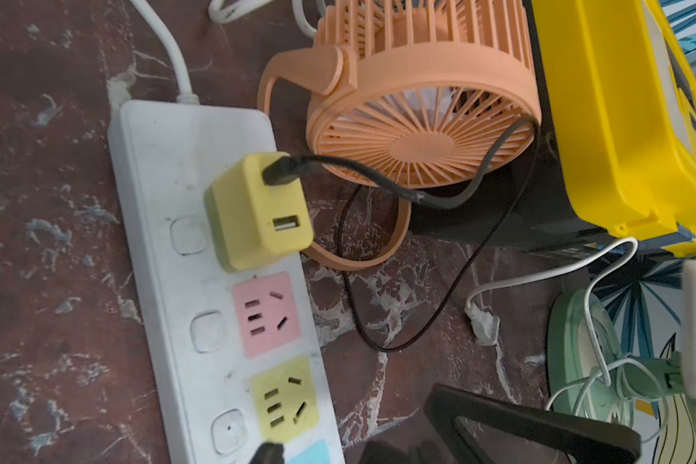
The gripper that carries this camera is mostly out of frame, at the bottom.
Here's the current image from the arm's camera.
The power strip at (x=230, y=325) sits 10.7 centimetres from the gripper's fingertips.
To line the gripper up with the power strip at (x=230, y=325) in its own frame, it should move 5.4 centimetres left and 3.3 centimetres down.
